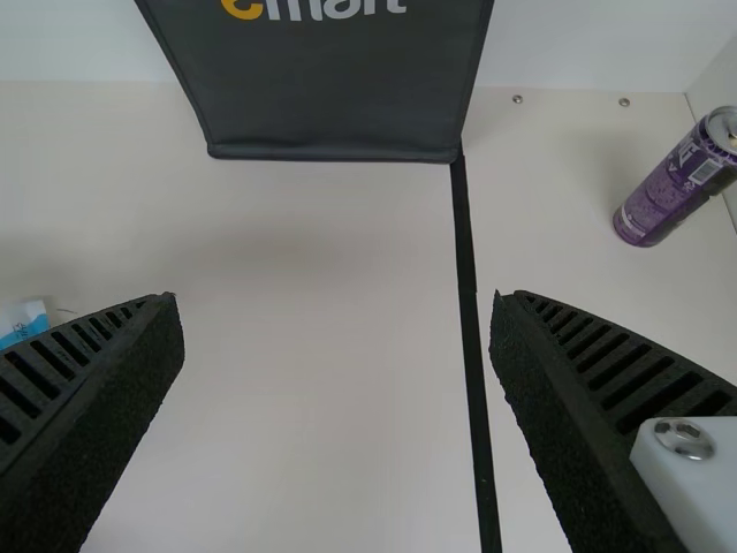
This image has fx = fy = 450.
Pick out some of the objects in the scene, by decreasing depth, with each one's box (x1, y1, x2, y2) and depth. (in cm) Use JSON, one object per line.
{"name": "blue and white packet", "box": [0, 300, 50, 350], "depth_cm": 44.9}
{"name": "black emart bag", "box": [136, 0, 493, 162], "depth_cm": 44.1}
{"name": "purple can", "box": [614, 107, 737, 247], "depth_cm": 38.0}

